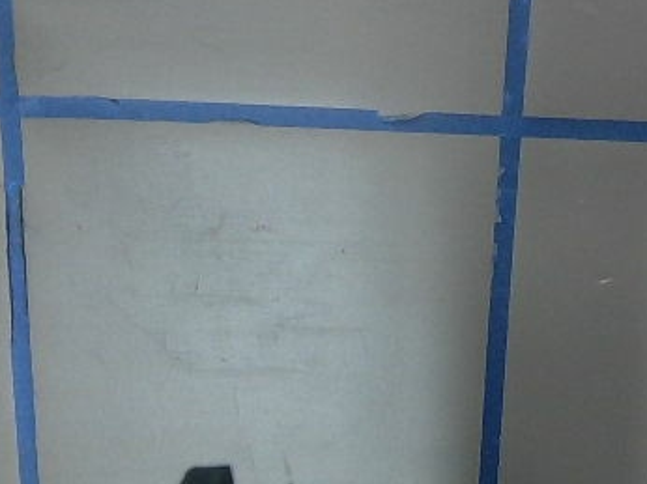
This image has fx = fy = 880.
depth to the spot at (143, 335) - 45 cm
depth of the spot at (423, 430) - 44 cm
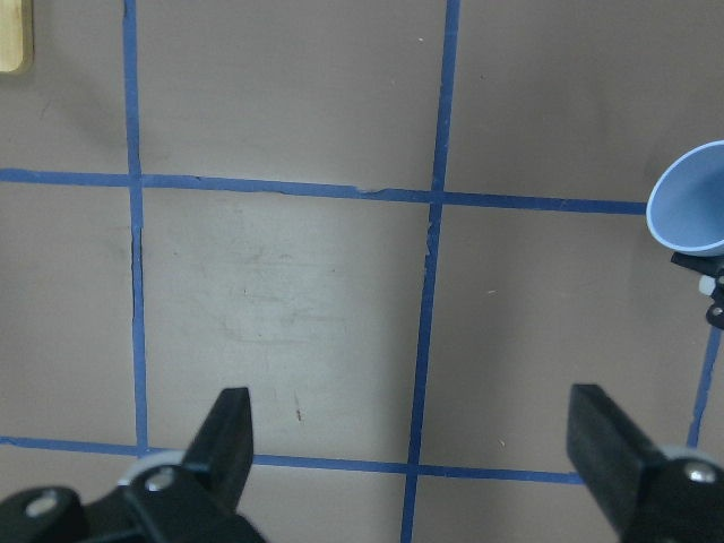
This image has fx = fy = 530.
depth to the spot at (57, 440) - 47 cm
depth of the spot at (141, 113) - 41 cm
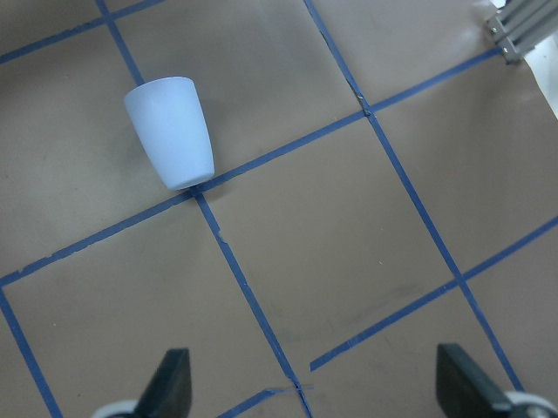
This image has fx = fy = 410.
depth to the spot at (110, 49) - 49 cm
depth of the spot at (451, 97) - 53 cm
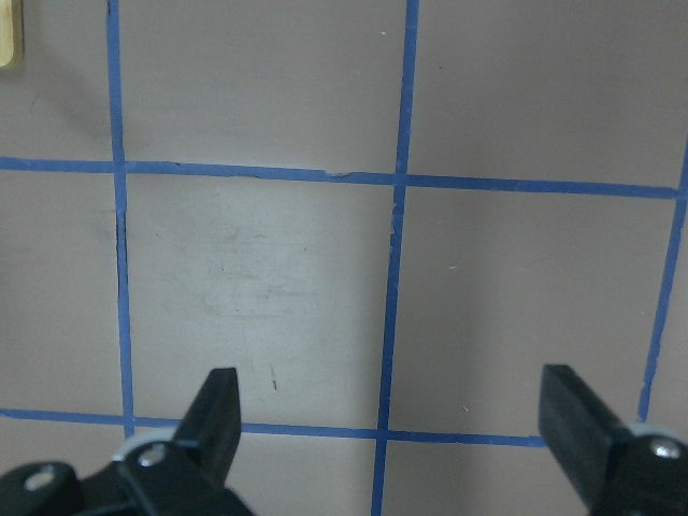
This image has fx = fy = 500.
depth to the spot at (275, 180) - 43 cm
depth of the spot at (653, 387) - 46 cm
